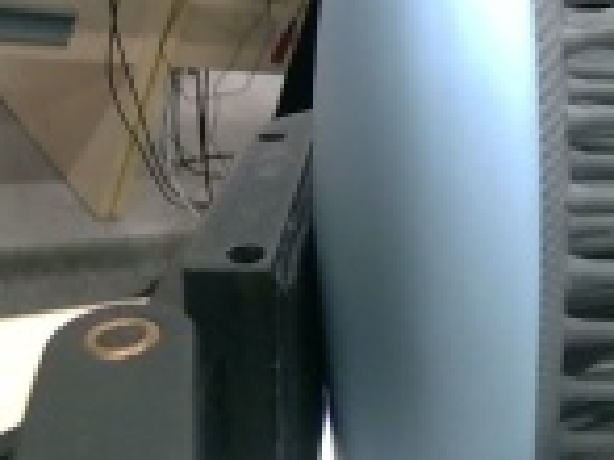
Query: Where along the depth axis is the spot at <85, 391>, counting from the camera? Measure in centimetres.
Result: 7 centimetres
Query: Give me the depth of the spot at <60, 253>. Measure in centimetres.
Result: 163 centimetres
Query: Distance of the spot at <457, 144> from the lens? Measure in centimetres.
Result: 7 centimetres
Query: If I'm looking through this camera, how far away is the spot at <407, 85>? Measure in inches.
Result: 3 inches
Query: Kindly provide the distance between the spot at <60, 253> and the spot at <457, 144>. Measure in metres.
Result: 1.63 metres
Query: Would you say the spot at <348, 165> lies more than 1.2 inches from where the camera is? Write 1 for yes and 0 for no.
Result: 1
